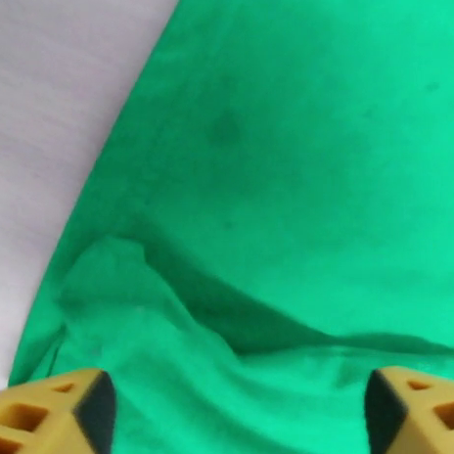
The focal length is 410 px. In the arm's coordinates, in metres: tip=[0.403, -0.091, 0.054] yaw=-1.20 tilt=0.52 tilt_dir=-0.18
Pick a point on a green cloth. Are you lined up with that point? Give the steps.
Green cloth: at (347, 179)
Going straight down, the gripper lands at: (191, 339)
Gap right in the image ≈ 0.058 m
Gap up in the image ≈ 0.055 m
Image right, in the arm's axes = (cos(yaw), sin(yaw)) = (cos(-1.20), sin(-1.20)) = (0.362, -0.932)
Image up, in the arm's axes = (-sin(yaw), cos(yaw)) = (0.932, 0.362)
Move = gap right · image right + gap up · image up = 0.058 · (0.362, -0.932) + 0.055 · (0.932, 0.362) = (0.072, -0.034) m
Goal = tip + move = (0.403, -0.091) + (0.072, -0.034) = (0.475, -0.125) m
Length of the move = √(0.072² + (-0.034)²) = 0.080 m
Lined up (within 0.02 m)? 0.080 ≥ 0.02, so no
